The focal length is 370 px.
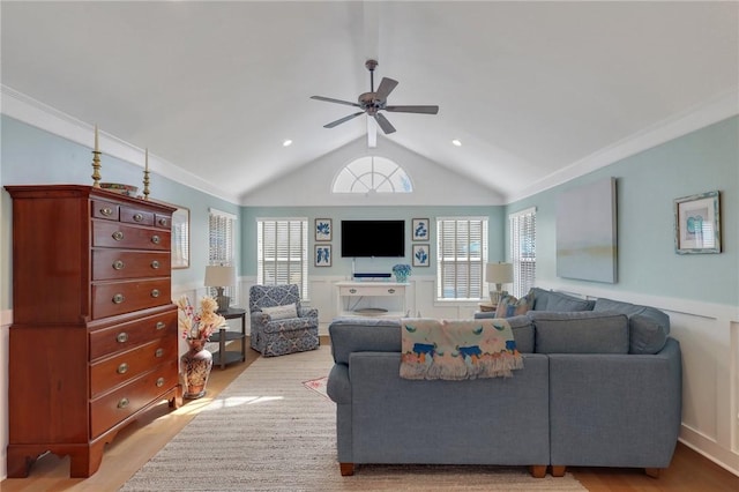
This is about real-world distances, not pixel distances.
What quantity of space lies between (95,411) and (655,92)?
167 inches

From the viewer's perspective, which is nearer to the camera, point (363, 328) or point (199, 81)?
point (363, 328)

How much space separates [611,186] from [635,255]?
2.24 feet

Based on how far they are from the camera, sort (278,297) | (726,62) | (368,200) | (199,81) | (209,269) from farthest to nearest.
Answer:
(368,200), (278,297), (209,269), (199,81), (726,62)

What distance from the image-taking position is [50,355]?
221cm

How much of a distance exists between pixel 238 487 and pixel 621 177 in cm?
385

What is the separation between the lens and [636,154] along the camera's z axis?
10.2 feet

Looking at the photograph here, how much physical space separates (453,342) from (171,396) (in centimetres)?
248

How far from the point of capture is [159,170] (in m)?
3.92

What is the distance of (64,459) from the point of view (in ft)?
7.95

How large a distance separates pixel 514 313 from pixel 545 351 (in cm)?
161

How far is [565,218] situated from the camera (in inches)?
165

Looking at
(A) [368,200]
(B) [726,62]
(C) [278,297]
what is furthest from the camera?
(A) [368,200]

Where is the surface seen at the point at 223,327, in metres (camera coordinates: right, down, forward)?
(-1.78, 0.99, 4.45)

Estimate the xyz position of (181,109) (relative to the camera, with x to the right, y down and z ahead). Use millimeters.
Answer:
(-1652, -1204, 3219)

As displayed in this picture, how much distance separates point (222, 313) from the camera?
4.51 metres

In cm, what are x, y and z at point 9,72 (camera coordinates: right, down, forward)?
(-211, -102, 214)

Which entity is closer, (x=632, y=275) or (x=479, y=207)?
(x=632, y=275)

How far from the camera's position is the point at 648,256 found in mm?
2980

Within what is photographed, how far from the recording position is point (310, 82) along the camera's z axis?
3658 millimetres

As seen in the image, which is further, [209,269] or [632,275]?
[209,269]

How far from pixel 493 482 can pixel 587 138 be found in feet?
9.99

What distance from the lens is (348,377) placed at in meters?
2.18
